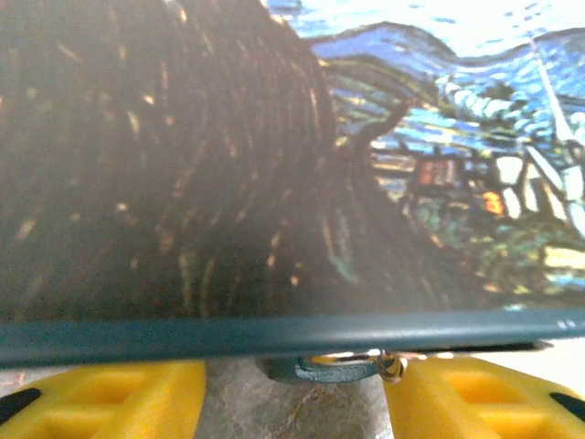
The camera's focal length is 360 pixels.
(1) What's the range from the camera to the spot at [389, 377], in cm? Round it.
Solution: Around 9 centimeters.
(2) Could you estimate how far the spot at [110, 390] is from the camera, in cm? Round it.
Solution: That's 7 centimeters.
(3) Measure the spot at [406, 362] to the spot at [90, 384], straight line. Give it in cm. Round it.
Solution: I'd say 6 centimeters.
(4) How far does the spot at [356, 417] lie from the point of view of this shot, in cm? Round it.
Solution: The camera is 10 centimeters from the spot at [356, 417].
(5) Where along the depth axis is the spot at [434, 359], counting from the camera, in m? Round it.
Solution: It's roughly 0.08 meters from the lens.
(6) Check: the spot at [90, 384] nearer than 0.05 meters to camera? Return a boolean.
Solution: false
